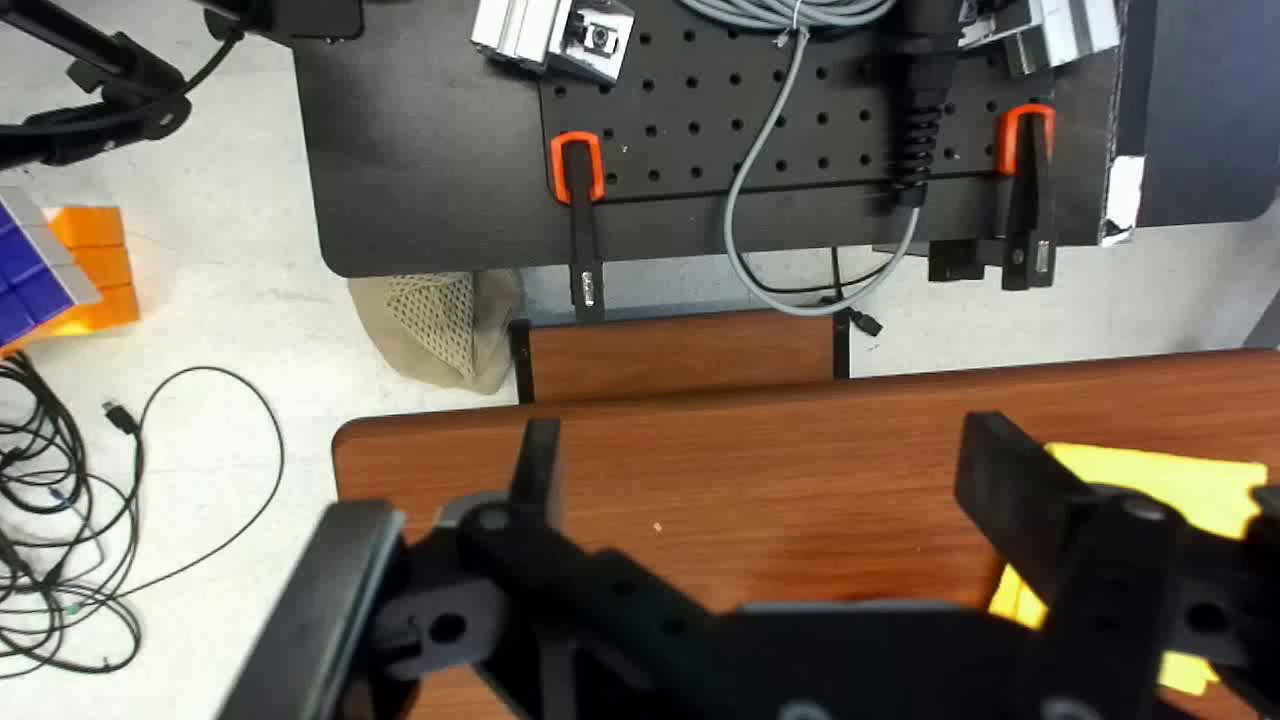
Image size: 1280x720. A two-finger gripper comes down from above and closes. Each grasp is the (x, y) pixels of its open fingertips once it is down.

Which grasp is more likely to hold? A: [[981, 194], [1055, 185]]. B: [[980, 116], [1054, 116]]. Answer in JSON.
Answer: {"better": "A", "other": "off_balance"}

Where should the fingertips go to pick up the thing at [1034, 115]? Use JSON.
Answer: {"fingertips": [[974, 228], [1060, 163]]}

